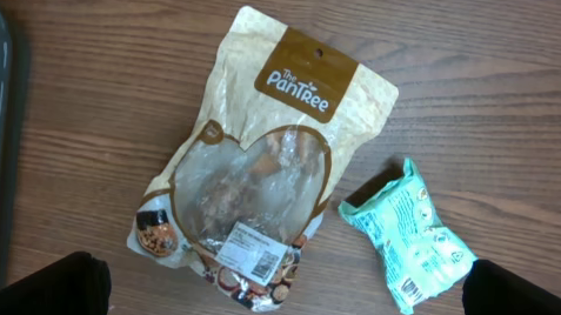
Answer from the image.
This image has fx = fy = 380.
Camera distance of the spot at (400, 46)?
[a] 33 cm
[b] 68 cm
a
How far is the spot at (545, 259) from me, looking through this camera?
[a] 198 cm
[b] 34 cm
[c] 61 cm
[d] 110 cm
b
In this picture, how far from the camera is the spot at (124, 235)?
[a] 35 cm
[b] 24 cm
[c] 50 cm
a
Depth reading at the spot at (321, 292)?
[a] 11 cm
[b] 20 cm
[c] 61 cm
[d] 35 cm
d
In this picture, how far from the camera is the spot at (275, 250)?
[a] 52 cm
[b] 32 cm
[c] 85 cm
b
